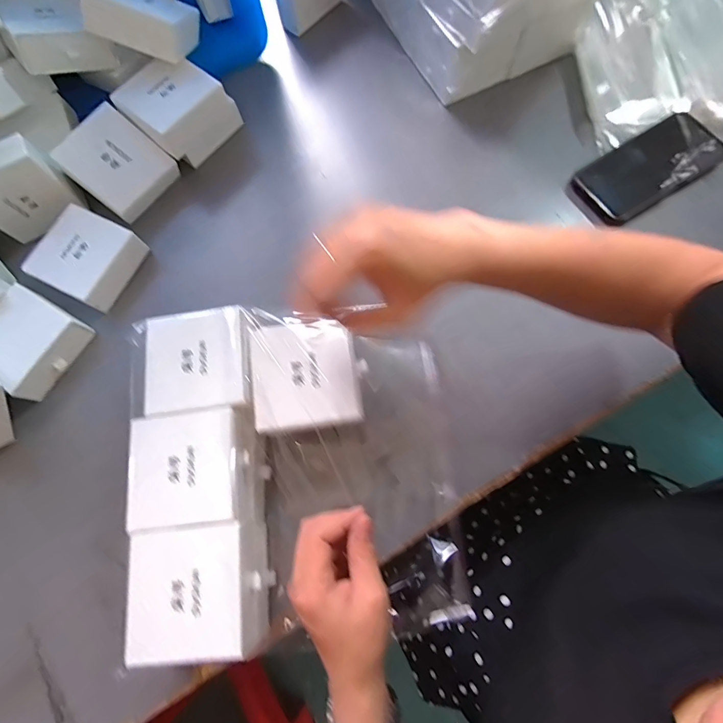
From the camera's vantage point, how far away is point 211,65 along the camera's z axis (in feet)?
1.79

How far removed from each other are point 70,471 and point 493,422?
1.530ft

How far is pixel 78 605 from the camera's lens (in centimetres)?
39.0

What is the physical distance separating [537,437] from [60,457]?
513mm

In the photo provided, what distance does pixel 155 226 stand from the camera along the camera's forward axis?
0.48 metres

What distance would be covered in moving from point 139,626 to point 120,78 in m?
0.58

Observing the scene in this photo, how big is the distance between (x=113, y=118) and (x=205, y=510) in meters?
0.45

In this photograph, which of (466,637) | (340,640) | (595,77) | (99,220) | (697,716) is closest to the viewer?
(697,716)

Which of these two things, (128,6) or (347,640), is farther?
(128,6)

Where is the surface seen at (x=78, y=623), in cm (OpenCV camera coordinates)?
(-28.2, 26.1, 38.3)

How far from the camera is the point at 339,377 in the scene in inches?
13.08

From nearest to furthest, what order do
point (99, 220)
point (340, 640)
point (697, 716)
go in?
point (697, 716) < point (340, 640) < point (99, 220)

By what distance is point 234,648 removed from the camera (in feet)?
0.93

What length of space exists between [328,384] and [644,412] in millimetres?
406

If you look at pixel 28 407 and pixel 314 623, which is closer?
pixel 314 623

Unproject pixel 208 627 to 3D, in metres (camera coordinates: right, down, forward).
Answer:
(-0.115, 0.199, 0.288)

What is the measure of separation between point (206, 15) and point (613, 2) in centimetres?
52.5

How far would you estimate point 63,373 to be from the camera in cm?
42.3

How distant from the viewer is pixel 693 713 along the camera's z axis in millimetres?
159

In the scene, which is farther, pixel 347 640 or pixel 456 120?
pixel 456 120

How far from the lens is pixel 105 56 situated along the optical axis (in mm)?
438

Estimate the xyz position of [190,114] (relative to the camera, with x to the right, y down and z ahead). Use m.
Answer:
(-0.190, -0.275, 0.428)

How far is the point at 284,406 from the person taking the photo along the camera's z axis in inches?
12.96
